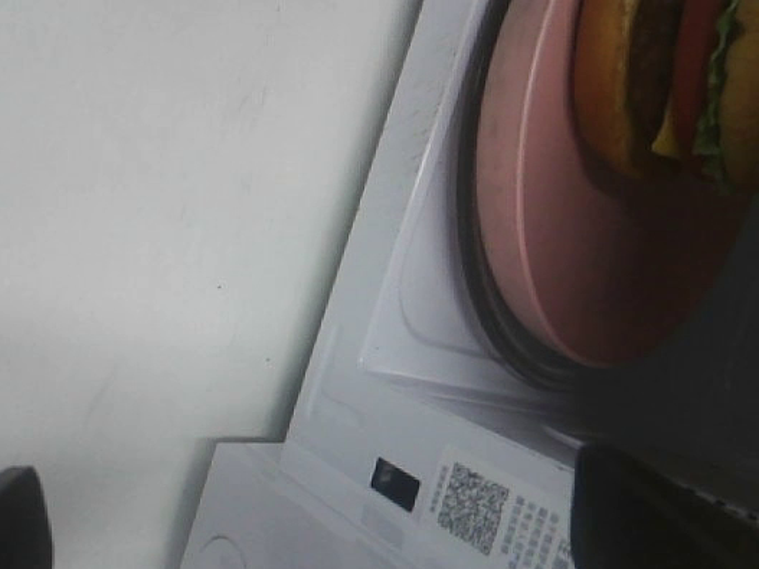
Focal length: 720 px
end effector tip to the burger distance = 234 millimetres
approach-axis distance from fingertips to the pink plate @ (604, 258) = 211 millimetres
the pink plate offset left or right of the fingertips = 142 millimetres right
